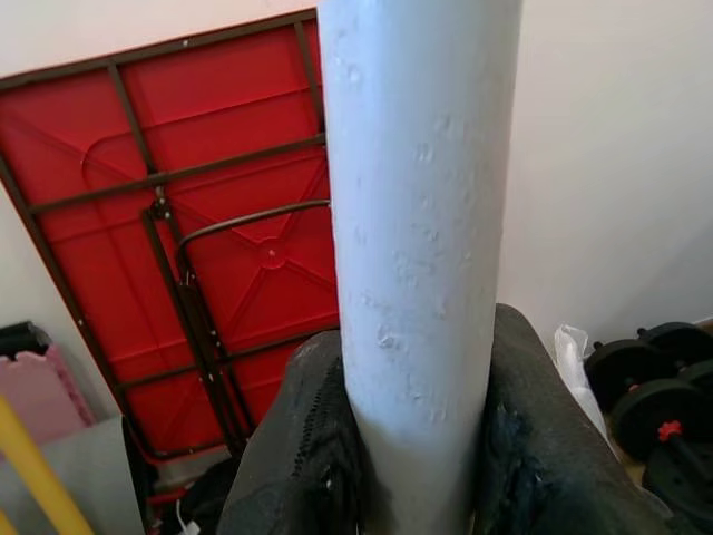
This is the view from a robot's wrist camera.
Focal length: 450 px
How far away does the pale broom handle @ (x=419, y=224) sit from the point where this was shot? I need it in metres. Its depth is about 0.06 metres.
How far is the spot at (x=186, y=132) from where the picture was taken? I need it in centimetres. That's 86 centimetres.
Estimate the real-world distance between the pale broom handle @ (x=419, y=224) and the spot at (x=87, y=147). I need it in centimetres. Looks like 95 centimetres.
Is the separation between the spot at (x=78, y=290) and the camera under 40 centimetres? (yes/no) No
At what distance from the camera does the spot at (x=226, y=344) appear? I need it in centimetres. 98 centimetres.
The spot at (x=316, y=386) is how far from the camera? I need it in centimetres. Roughly 7 centimetres from the viewpoint.
